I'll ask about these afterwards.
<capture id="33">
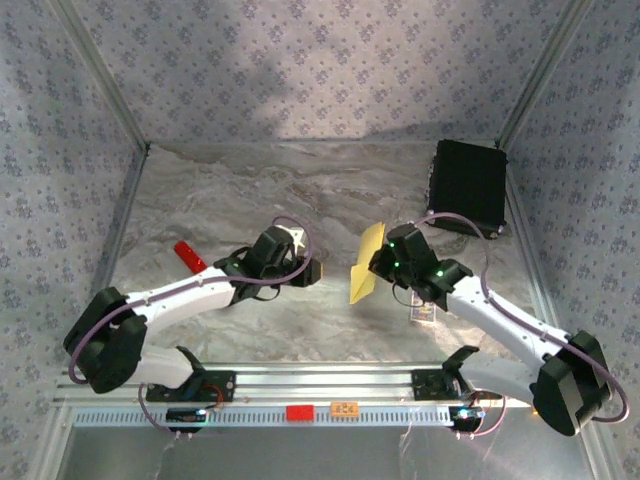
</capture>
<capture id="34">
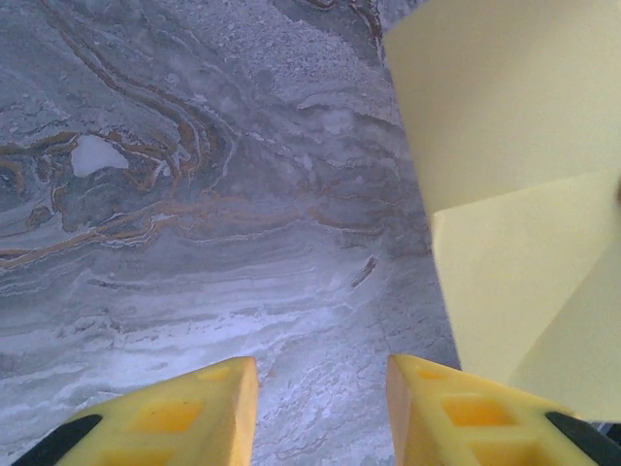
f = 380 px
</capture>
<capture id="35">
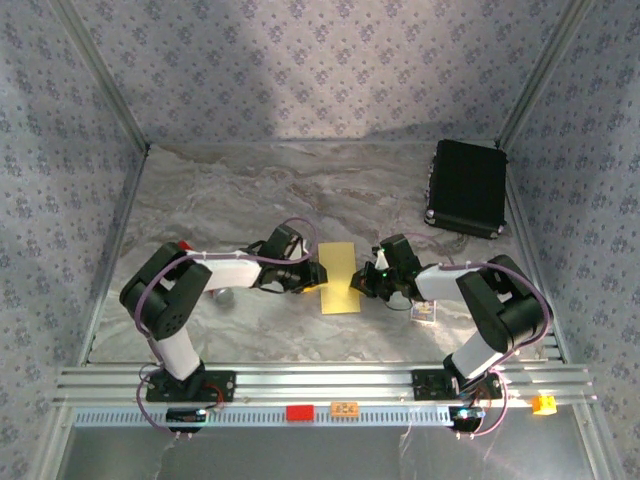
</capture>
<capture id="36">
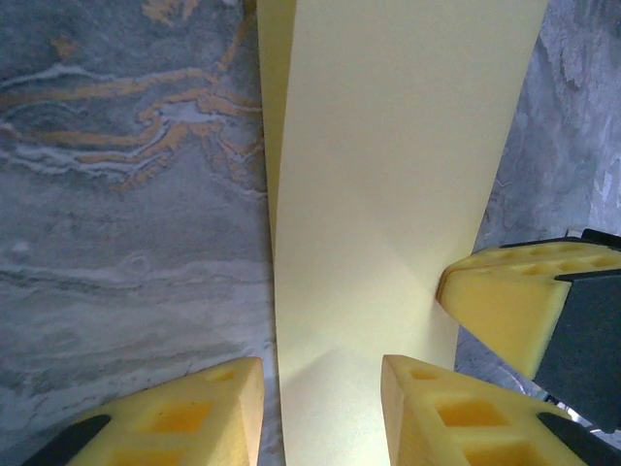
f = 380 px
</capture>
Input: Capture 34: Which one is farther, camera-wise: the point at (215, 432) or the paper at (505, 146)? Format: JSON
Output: {"result": "paper at (505, 146)"}
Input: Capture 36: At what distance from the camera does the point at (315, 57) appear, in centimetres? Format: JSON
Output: {"result_cm": 7.8}
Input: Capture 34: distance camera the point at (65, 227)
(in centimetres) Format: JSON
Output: {"result_cm": 15.4}
